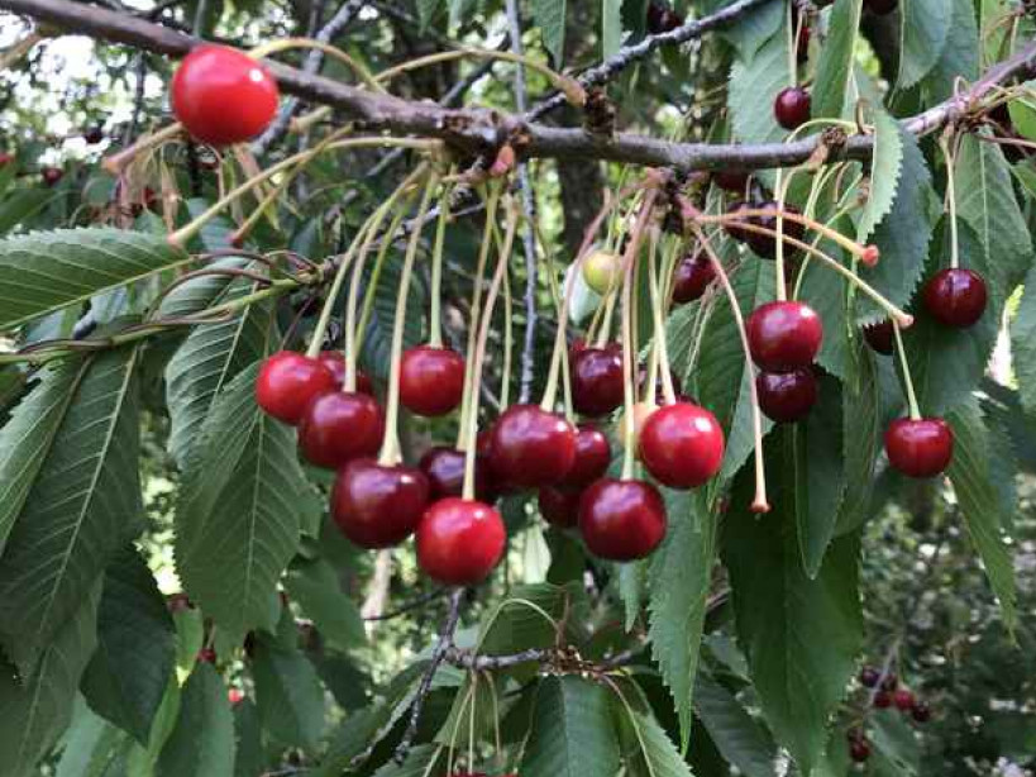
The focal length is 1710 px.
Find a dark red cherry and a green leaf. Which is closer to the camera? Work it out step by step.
Dark red cherry: pixel (377, 503), depth ≈ 29.6 cm
Green leaf: pixel (795, 620), depth ≈ 39.7 cm
Comparison: 29.6 < 39.7
Answer: dark red cherry
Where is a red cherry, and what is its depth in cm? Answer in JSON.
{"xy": [223, 95], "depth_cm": 27.6}
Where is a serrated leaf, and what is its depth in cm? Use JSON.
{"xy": [239, 510], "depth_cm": 39.4}
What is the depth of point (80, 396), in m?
0.378
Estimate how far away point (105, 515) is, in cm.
37.4
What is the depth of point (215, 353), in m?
0.403
